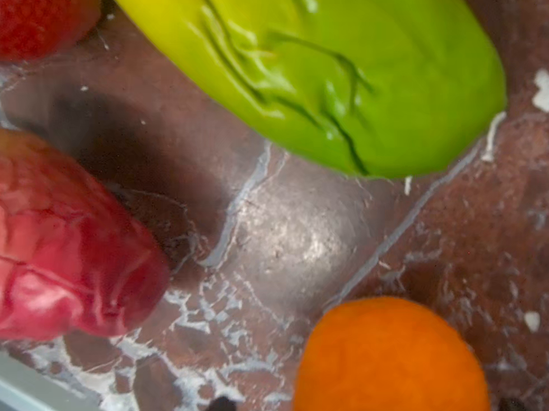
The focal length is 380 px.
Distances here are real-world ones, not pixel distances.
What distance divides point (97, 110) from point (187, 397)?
0.10m

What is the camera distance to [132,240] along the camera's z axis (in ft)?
0.39

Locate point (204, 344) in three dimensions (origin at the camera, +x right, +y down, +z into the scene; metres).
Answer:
(-0.022, 0.044, 0.138)

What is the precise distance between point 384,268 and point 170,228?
2.80 inches

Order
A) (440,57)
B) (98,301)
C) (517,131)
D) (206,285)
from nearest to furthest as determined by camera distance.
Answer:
(440,57) → (517,131) → (98,301) → (206,285)

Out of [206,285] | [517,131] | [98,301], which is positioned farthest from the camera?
[206,285]

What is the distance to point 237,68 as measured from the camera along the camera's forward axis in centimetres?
6.7

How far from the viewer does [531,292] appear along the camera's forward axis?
3.44 inches

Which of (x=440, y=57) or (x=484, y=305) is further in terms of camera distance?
(x=484, y=305)

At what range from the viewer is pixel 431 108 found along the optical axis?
0.208 ft

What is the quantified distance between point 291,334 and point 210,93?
7.6 centimetres

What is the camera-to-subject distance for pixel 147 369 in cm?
15.1

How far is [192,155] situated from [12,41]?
0.05m

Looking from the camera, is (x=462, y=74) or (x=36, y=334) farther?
(x=36, y=334)

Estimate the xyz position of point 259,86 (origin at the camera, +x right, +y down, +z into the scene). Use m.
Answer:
(-0.002, -0.019, 0.067)

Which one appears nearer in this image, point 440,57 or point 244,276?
point 440,57

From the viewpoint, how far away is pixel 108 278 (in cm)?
10.9

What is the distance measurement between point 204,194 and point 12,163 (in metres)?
0.04

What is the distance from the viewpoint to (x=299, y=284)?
0.385ft

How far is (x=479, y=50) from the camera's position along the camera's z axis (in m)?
0.06

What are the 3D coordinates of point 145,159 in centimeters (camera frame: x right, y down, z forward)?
(-3.9, -1.4, 13.4)

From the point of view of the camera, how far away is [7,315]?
104mm

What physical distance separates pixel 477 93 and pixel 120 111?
0.361 ft
